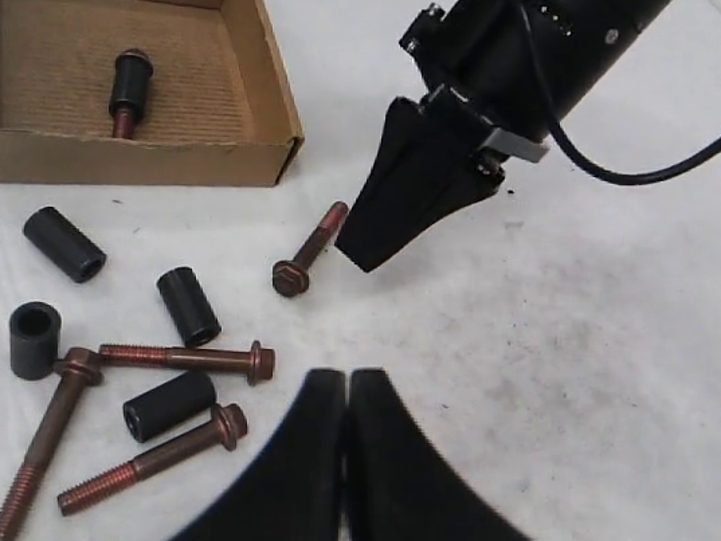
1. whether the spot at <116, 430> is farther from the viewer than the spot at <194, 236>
no
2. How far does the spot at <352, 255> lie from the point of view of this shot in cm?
30.9
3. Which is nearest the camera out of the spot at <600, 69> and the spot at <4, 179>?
spot at <600, 69>
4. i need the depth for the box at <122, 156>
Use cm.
31.2
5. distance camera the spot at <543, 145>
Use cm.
27.3
